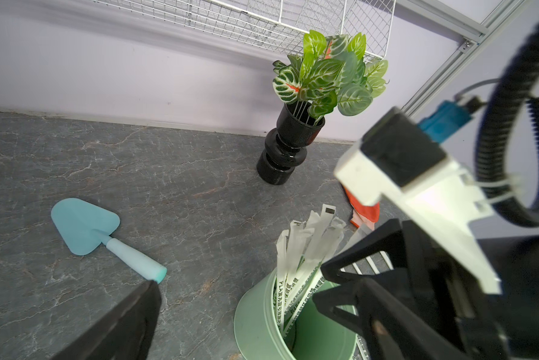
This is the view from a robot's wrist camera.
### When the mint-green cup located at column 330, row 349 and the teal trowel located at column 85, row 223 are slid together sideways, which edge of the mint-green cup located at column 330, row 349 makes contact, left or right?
left

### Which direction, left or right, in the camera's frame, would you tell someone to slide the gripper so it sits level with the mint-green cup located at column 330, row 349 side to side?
right

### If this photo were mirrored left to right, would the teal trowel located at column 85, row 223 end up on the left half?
no

